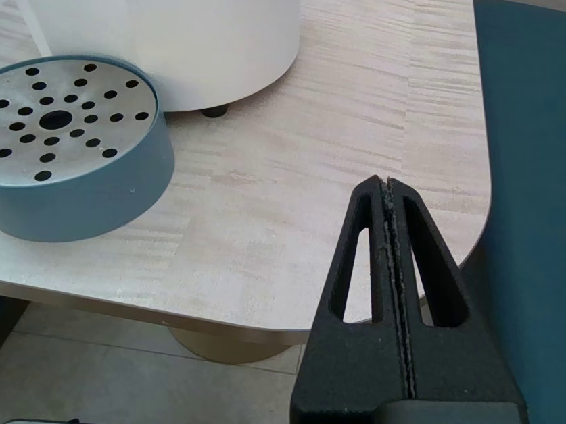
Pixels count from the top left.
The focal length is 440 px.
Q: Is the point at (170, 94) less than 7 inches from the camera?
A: No.
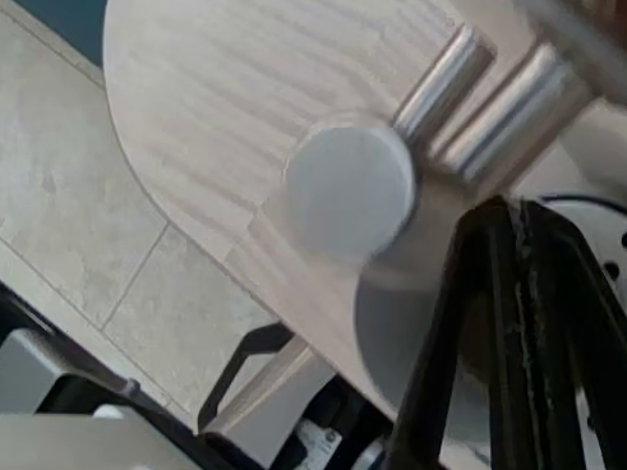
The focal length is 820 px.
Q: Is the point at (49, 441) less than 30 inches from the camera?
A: Yes.
